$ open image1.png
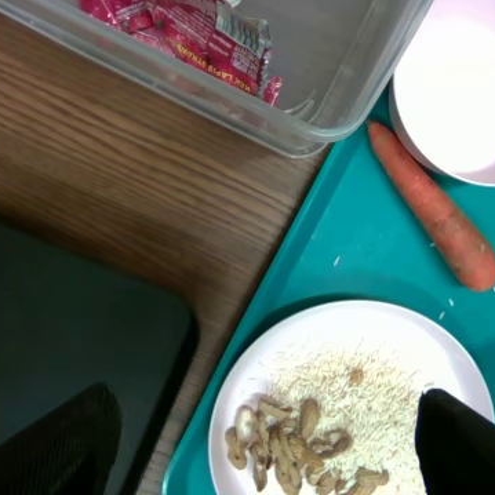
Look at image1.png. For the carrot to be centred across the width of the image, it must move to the left.
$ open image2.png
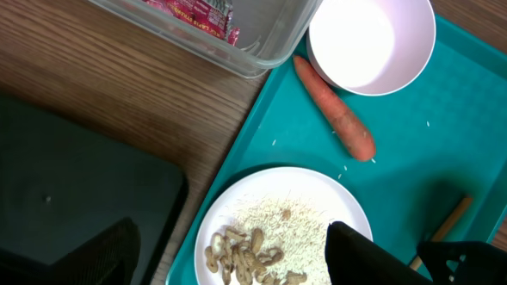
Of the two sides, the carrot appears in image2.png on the right.
